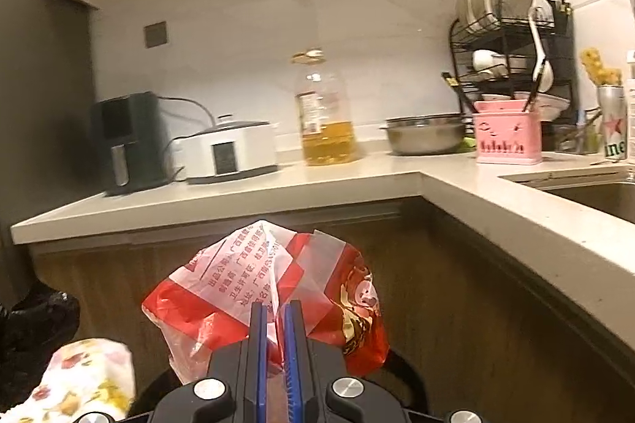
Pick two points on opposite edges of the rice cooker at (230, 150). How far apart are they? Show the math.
True size ≈ 26.8 cm
Opposite edges: (180, 158), (274, 144)
Apparent size = sqrt((274 - 180)^2 + (158 - 144)^2) = 95 px
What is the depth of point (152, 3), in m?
1.189
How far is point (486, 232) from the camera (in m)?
0.403
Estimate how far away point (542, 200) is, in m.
0.364
